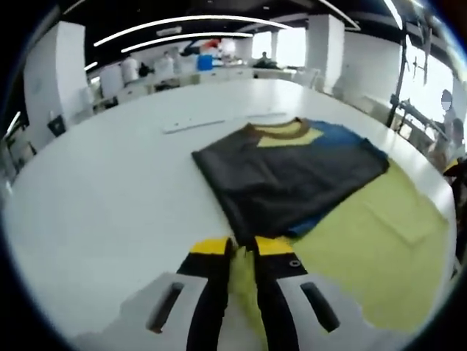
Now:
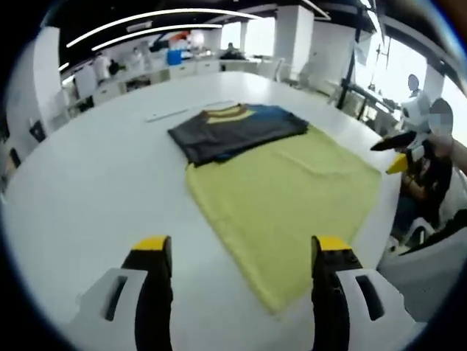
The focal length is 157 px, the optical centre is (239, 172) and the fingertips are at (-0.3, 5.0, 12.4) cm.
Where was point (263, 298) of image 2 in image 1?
out of view
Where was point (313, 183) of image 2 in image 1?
[413, 261]
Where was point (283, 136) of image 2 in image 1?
[370, 179]
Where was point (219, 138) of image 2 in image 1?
[285, 180]
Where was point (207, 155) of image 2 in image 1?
[269, 224]
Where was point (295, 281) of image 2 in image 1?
out of view
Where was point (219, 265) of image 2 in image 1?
out of view
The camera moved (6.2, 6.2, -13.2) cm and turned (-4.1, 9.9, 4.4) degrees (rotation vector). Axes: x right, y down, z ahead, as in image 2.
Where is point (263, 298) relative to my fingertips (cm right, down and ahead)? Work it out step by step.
Match in image 1: out of view, so can't triangulate
Depth by eye: about 11.9 cm
Right of the camera: about 2.4 cm
Down from the camera: about 12.8 cm
From the fingertips = (right, down, depth) - fingertips = (2.4, 12.8, 11.9) - (-0.3, 5.0, 12.4) = (2.7, 7.8, -0.5) cm
Between the fingers? no
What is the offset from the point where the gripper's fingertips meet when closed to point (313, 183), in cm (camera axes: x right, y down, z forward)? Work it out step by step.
Match in image 1: (413, 261)
Lens distortion: too large to triangulate
Depth by eye: about 23.6 cm
Right of the camera: about 12.0 cm
Down from the camera: about 1.9 cm
From the fingertips = (right, down, depth) - fingertips = (12.0, 1.9, 23.6) - (-0.3, 5.0, 12.4) = (12.3, -3.1, 11.2) cm
Between the fingers? no
